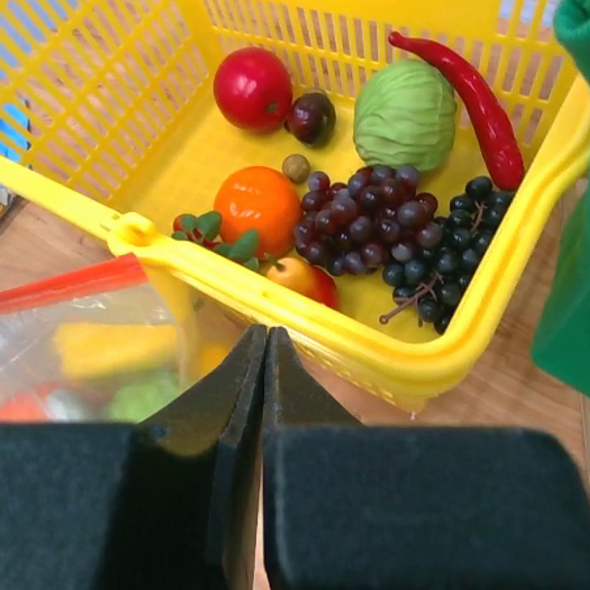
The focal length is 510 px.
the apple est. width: 7.9 cm
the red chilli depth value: 40.5 cm
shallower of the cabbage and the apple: the cabbage
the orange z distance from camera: 43.2 cm
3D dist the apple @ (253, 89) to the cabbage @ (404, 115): 16.8 cm
